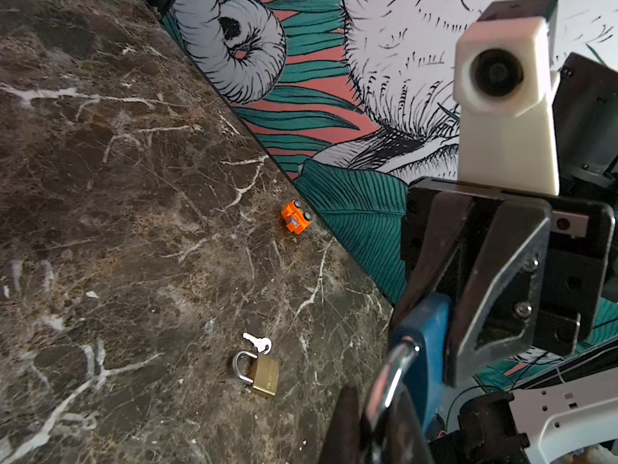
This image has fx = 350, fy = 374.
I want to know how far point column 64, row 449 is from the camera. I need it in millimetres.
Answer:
266 millimetres
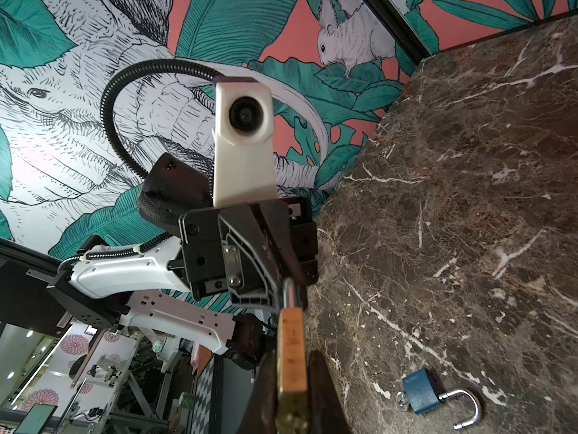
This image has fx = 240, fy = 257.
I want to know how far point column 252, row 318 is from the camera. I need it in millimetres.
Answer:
512 millimetres
